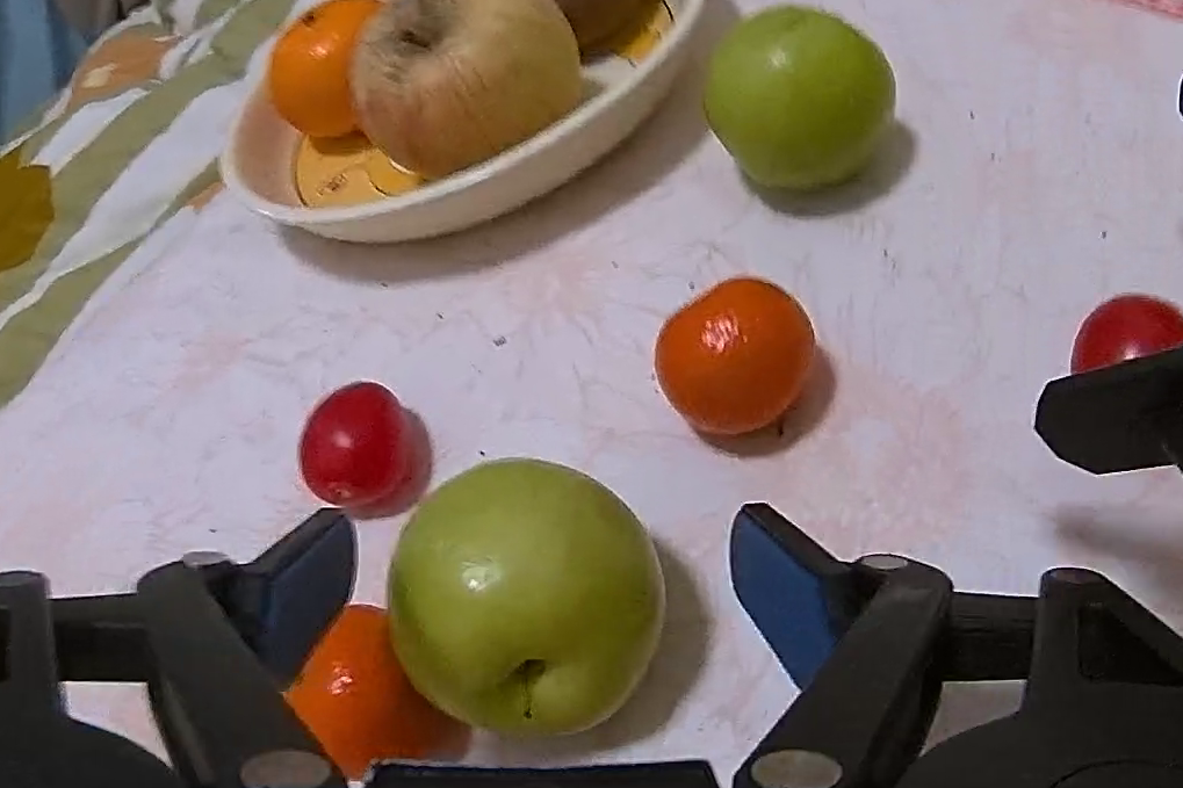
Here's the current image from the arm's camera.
Which way would a fan aimed from the tomato near (1132, 325) at the green apple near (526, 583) push the air, right or left as seen by the camera? -> left
Numbering the items starting from the image's right edge, which gets number 1, the tomato near (1132, 325) or the green apple? -> the tomato
In image coordinates where y increases downward, which object has the bigger y value: the tomato near (1132, 325) or the green apple? -> the green apple
Using the usual image convention with the origin at the top-left corner, which has a smaller row index: the tomato near (1132, 325) or the green apple? -> the tomato
